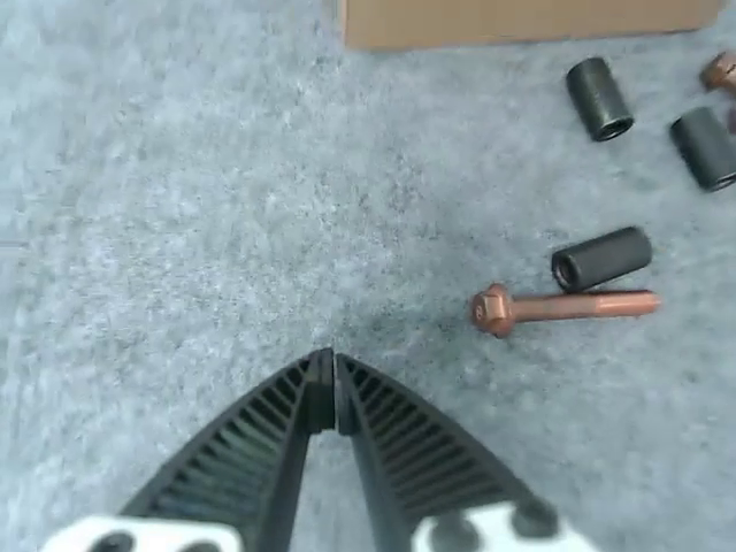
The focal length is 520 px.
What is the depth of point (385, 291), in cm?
20.3
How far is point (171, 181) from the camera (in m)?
0.210
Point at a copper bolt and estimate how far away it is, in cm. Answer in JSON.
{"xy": [497, 311], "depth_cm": 18.8}
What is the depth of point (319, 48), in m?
0.240
